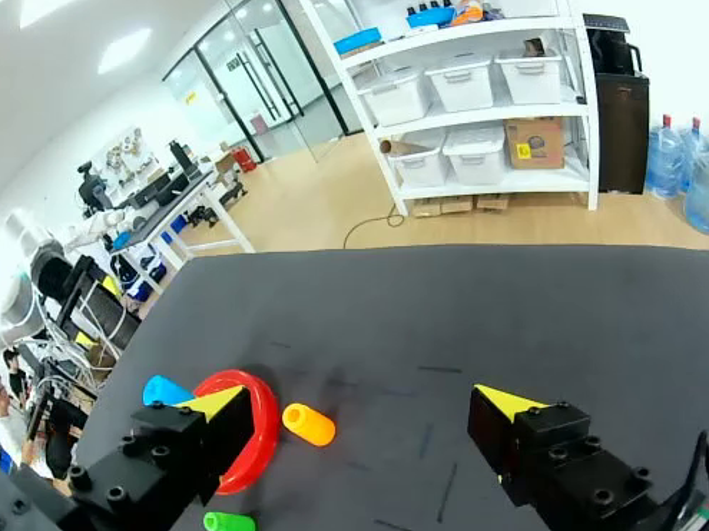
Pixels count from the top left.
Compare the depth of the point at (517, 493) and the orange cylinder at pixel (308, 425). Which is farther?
The orange cylinder at pixel (308, 425).

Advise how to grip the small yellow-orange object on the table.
Gently, by its opposite sides

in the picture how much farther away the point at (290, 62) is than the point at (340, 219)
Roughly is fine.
Approximately 1187 mm.

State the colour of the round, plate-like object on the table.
Bright red

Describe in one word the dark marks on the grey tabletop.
Streaks

